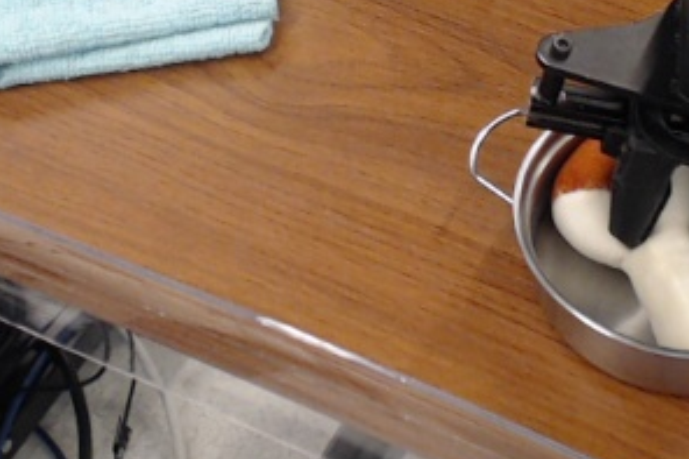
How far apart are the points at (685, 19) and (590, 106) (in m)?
0.034
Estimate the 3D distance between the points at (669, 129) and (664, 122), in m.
0.002
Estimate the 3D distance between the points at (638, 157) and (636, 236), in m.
0.039
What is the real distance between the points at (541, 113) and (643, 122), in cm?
2.8
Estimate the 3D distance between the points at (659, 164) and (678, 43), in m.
0.032
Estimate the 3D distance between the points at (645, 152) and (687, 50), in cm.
3.1
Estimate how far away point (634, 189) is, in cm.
38.4
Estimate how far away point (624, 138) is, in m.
0.382
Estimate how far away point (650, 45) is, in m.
0.372
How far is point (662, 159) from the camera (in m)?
0.372
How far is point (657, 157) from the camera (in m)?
0.371
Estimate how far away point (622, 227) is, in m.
0.400
